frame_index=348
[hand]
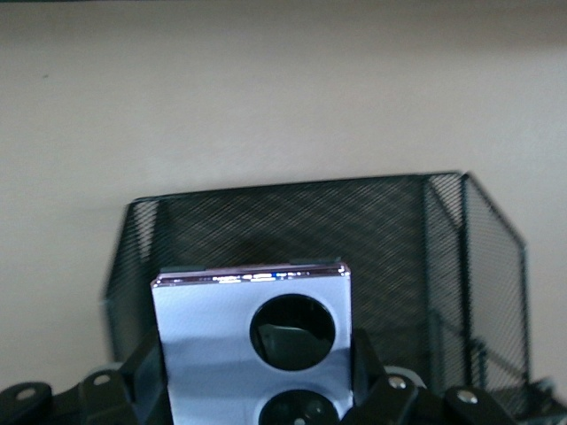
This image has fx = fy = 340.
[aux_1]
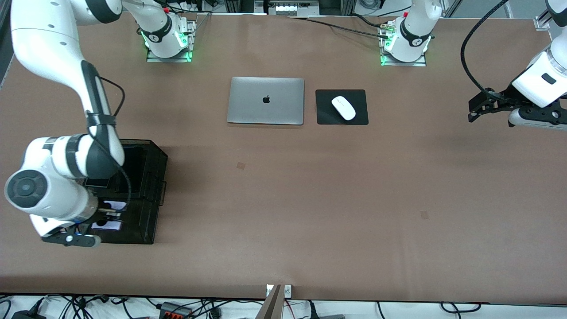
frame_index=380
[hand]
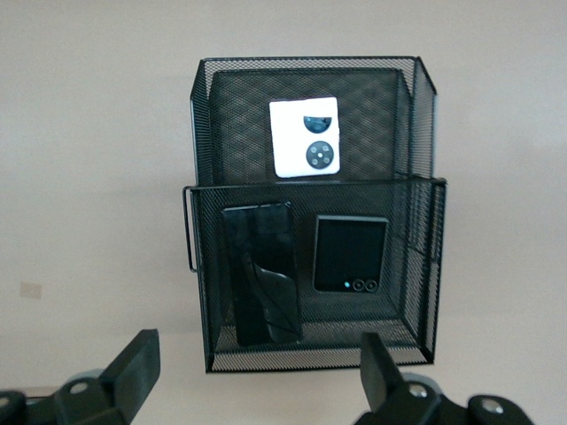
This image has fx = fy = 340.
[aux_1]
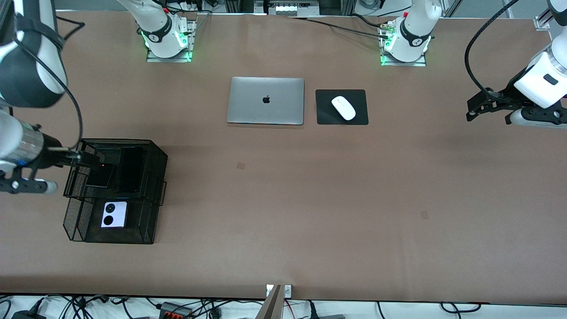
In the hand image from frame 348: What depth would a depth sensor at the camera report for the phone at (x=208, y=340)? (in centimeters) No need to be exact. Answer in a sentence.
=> I'd estimate 13 centimeters.
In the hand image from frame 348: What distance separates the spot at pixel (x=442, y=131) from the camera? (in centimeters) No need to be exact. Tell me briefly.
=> 33 centimeters, roughly.
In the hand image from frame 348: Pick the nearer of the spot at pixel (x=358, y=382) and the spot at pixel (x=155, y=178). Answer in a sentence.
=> The spot at pixel (x=358, y=382) is in front.
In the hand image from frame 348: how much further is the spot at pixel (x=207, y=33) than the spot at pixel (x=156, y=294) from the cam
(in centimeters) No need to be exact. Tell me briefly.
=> About 16 centimeters further away.
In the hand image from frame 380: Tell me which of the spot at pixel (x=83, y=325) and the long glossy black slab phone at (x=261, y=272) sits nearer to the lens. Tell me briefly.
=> Should be the long glossy black slab phone at (x=261, y=272).
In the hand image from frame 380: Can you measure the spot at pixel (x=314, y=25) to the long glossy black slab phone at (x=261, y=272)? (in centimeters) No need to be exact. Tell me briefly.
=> approx 32 centimeters
